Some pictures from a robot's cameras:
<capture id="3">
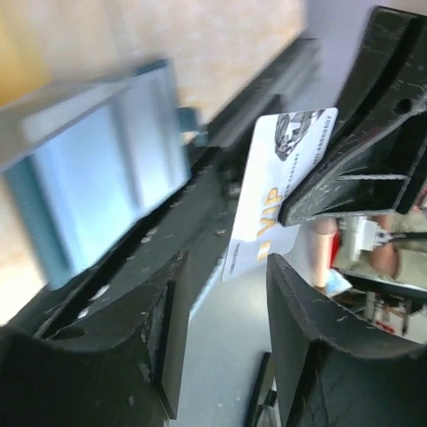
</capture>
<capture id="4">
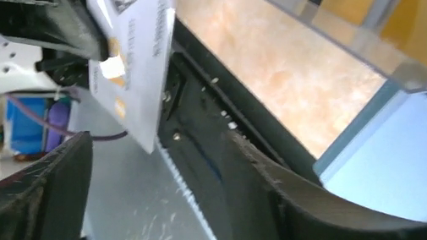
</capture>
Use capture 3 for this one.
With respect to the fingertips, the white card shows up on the right side of the frame.
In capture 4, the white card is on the left.
